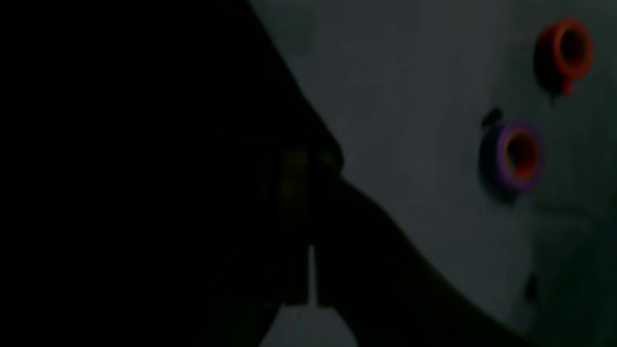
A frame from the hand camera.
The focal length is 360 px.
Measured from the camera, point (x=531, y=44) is 30.0 centimeters away.
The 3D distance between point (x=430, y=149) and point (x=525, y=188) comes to 8.3 centimeters.
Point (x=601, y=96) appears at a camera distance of 34.0 centimeters.
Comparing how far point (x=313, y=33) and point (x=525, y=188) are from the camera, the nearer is point (x=313, y=33).
